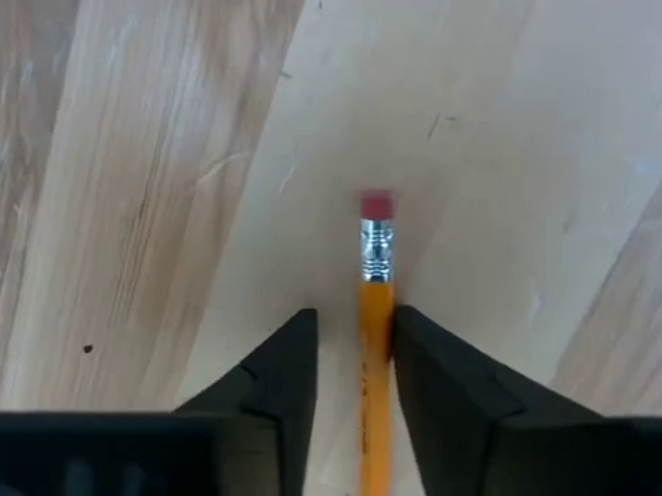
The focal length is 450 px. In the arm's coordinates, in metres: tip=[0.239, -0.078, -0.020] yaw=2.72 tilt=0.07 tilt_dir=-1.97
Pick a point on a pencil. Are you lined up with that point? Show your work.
Pencil: at (375, 360)
Where the gripper would land: (358, 330)
Offset right in the image ≈ 0.004 m
Offset up in the image ≈ -0.004 m
Image right, in the arm's axes = (cos(yaw), sin(yaw)) = (cos(2.72), sin(2.72)) = (-0.912, 0.409)
Image up, in the arm's axes = (-sin(yaw), cos(yaw)) = (-0.409, -0.912)
Move = offset right × image right + offset up × image up = 0.004 × (-0.912, 0.409) + (-0.004) × (-0.409, -0.912) = (-0.002, 0.005) m
Goal = tip + move = (0.239, -0.078) + (-0.002, 0.005) = (0.237, -0.073) m
Distance to move = √((-0.002)² + 0.005²) = 0.005 m
Lined up (within 0.02 m)? 0.005 < 0.02, so yes
